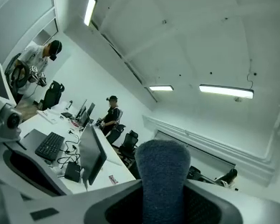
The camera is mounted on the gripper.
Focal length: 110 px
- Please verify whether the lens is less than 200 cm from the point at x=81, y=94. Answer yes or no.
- no
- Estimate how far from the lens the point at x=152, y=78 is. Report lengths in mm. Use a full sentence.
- From the viewpoint of this photo, the point at x=152, y=78 is 4647 mm away.
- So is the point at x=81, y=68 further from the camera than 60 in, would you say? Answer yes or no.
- yes
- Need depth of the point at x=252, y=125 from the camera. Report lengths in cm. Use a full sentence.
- The estimated depth of the point at x=252, y=125 from the camera is 202.3 cm.
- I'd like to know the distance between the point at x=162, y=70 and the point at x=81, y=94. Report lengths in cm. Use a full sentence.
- The actual distance between the point at x=162, y=70 and the point at x=81, y=94 is close to 309.7 cm.
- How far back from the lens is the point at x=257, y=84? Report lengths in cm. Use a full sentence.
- Relative to the camera, the point at x=257, y=84 sits at a depth of 150.0 cm.
